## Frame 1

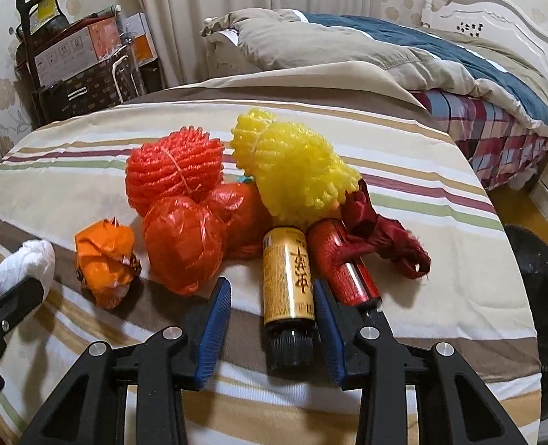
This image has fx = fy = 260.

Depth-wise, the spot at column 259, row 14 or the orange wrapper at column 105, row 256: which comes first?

The orange wrapper at column 105, row 256.

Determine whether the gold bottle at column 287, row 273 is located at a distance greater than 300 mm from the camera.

No.

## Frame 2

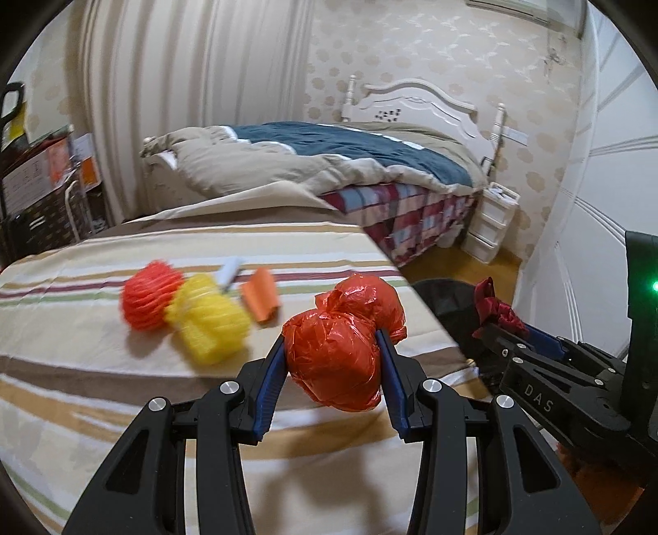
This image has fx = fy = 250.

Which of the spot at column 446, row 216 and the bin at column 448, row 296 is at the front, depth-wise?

The bin at column 448, row 296.

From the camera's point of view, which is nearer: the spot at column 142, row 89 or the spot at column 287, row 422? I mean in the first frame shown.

The spot at column 287, row 422.

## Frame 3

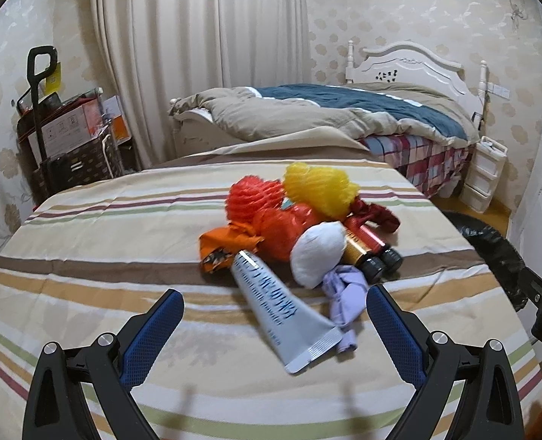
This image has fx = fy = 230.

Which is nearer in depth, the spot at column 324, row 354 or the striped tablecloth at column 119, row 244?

The spot at column 324, row 354.

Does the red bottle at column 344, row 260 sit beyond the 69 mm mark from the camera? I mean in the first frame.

Yes.

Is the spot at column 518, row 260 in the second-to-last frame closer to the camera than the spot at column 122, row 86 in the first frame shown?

No.

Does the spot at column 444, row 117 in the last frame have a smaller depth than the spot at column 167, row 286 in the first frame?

No.

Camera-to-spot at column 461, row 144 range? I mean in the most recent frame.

About 1008 mm.

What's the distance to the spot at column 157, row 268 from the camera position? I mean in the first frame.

About 112 mm.

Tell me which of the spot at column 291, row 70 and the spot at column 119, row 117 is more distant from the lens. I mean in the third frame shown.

The spot at column 291, row 70.

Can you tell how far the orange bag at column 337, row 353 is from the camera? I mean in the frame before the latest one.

About 93 mm.

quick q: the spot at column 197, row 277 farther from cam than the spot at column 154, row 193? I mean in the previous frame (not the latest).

No.

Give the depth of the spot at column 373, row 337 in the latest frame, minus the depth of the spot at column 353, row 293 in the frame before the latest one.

23 mm.

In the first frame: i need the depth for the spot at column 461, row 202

About 171 mm.

